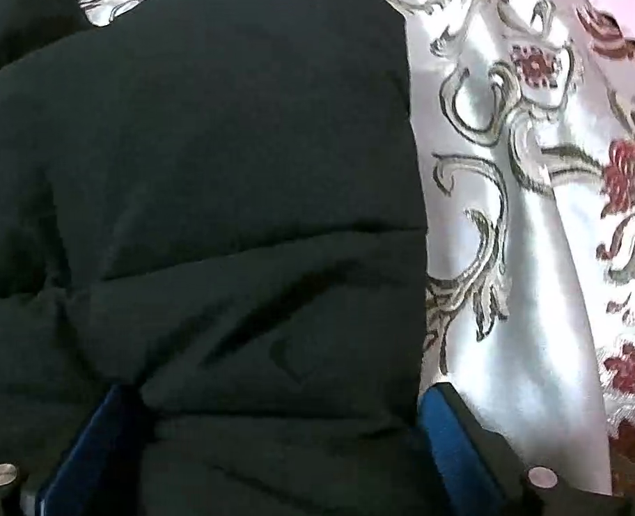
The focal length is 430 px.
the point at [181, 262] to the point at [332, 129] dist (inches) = 2
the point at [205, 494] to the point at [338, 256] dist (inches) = 2
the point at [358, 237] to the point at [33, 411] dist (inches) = 3
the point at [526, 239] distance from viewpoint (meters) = 0.13
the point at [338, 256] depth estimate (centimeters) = 9
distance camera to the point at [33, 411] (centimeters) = 8
